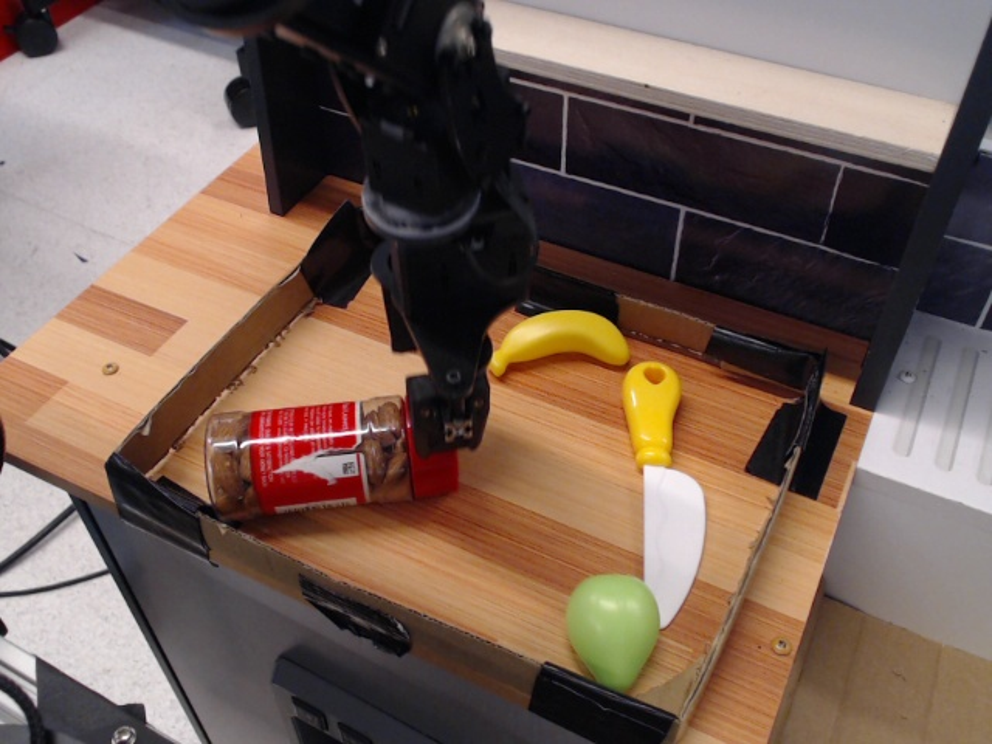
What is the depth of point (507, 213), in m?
0.311
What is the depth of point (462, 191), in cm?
30.4
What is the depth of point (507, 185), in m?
0.319
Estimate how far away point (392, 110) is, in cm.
28.5
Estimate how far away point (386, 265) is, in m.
0.377
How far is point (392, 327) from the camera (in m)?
0.410
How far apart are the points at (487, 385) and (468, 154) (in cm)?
9.5
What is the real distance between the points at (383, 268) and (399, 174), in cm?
9.0
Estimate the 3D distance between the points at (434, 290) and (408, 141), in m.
0.066
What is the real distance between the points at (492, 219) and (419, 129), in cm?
4.2
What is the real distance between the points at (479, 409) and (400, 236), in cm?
7.8
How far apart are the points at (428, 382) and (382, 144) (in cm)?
9.2
